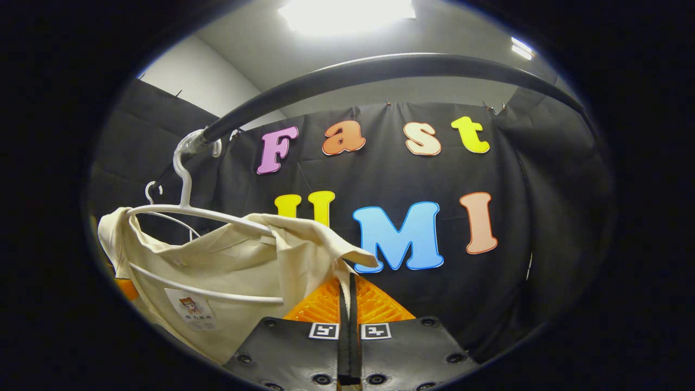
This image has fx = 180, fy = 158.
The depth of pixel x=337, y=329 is 6 centimetres.
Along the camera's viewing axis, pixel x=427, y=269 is 60 centimetres out.
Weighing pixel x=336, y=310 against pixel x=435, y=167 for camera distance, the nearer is pixel x=336, y=310.
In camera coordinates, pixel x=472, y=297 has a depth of 50 centimetres.
